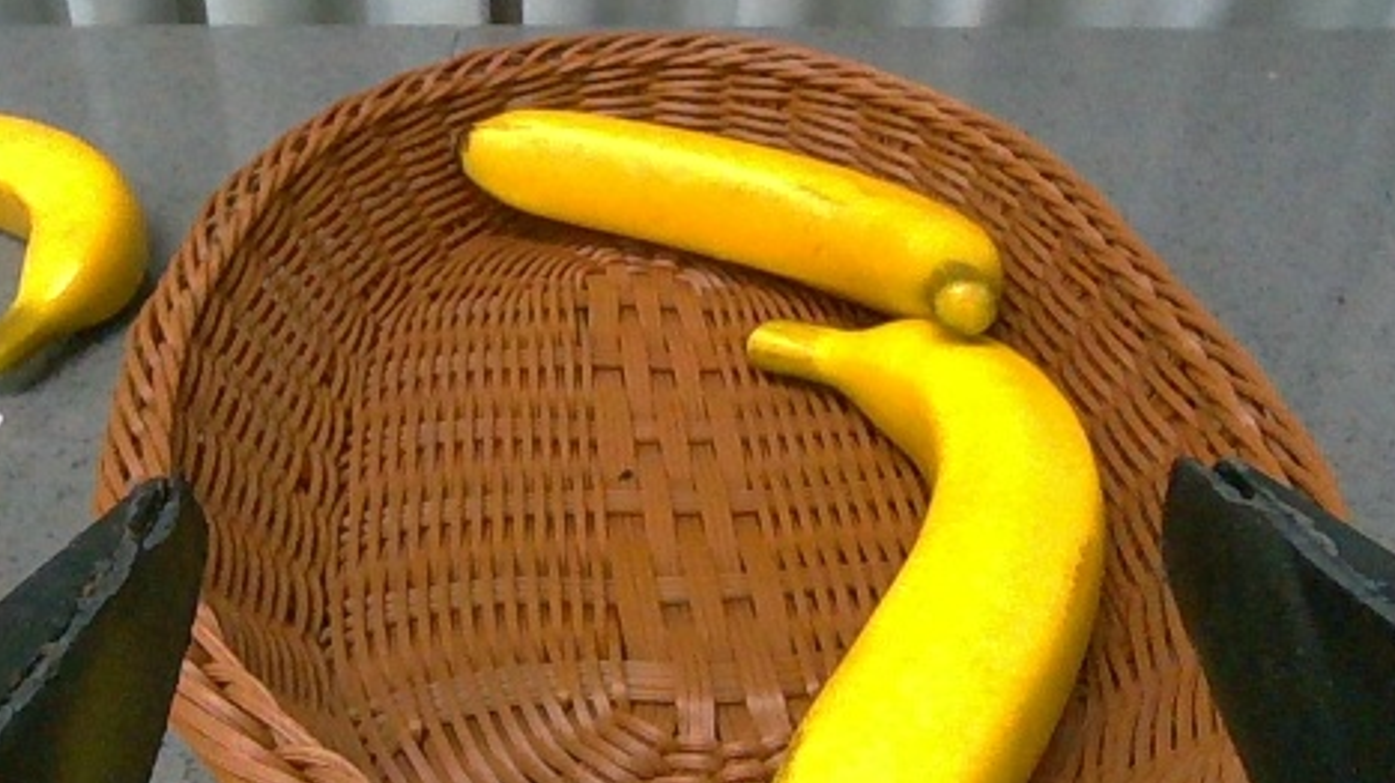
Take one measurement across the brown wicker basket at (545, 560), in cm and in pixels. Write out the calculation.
Real span ≈ 25.1 cm
Opposite edges: (100, 482), (1333, 482)
Apparent span = 1333 − 100 = 1233 px
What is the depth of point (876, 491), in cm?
31.6
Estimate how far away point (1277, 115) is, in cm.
54.9
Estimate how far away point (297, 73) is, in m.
0.593
